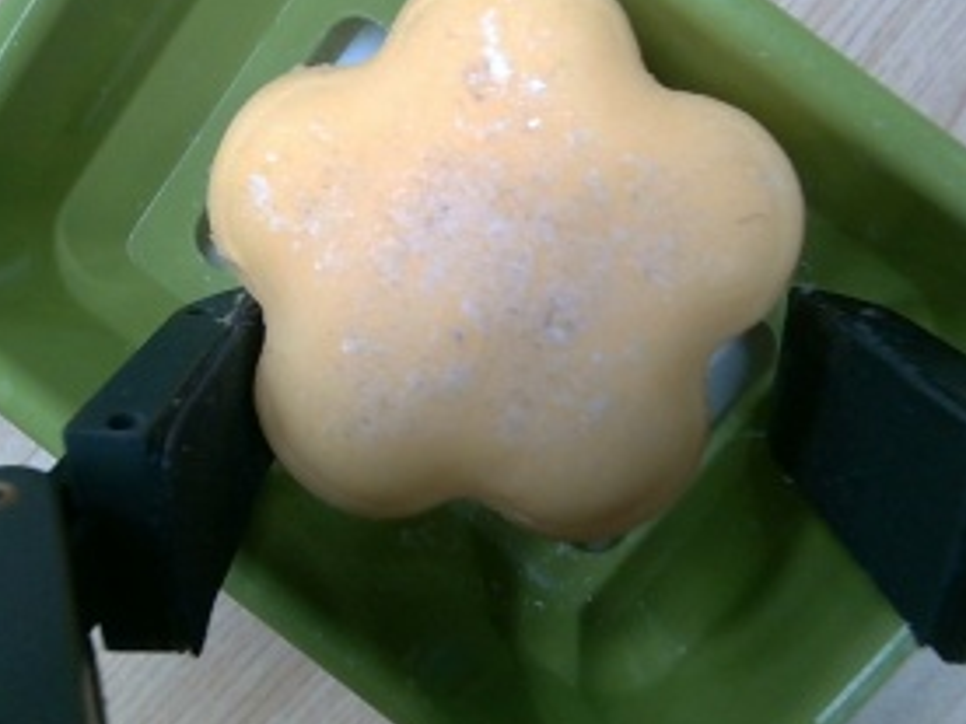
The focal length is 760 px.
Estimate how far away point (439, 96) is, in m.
0.071
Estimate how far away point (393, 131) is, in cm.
7.2
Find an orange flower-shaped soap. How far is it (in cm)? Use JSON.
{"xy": [512, 236], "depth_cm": 7.0}
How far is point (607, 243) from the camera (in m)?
0.070
